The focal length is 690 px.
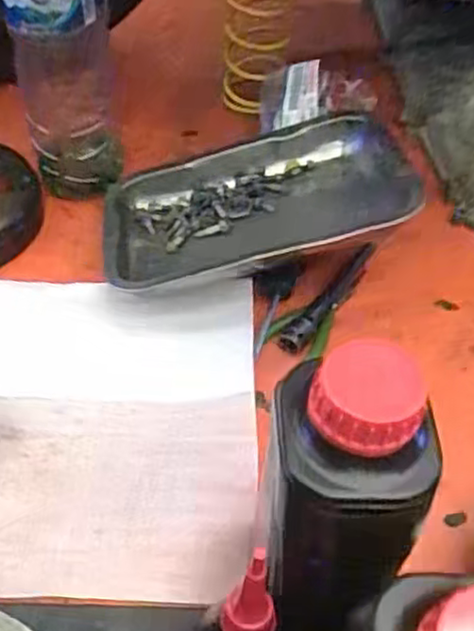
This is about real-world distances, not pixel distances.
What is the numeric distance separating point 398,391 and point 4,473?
1.114 feet

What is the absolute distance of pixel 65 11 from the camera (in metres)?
0.576

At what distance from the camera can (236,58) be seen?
808 millimetres

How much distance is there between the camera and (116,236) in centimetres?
65.5

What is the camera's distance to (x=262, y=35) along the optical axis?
0.787 metres

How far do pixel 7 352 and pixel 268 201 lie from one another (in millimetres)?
278

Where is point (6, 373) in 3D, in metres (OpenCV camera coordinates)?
(-0.191, 0.047, 0.553)

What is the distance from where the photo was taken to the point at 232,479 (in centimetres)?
49.9

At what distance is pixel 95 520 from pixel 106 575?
0.140ft

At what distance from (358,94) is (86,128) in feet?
0.894

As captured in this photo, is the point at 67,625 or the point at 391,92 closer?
the point at 67,625

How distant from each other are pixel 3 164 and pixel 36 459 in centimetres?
31.4

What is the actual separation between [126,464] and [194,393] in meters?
0.081

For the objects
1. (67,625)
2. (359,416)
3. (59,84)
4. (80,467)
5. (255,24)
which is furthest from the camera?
(255,24)

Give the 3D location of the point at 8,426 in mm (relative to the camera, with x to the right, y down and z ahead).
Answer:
(-180, 87, 521)

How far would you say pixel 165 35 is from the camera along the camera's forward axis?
35.46 inches

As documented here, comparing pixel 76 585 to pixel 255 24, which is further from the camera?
pixel 255 24

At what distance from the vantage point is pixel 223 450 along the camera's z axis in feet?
1.694

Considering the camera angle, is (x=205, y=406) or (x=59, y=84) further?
(x=59, y=84)

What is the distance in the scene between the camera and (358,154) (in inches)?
26.74

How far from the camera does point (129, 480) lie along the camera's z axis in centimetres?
50.0

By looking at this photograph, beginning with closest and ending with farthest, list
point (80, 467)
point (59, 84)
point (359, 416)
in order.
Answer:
point (359, 416) → point (80, 467) → point (59, 84)

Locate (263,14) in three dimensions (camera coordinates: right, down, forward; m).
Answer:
(0.022, -0.304, 0.770)
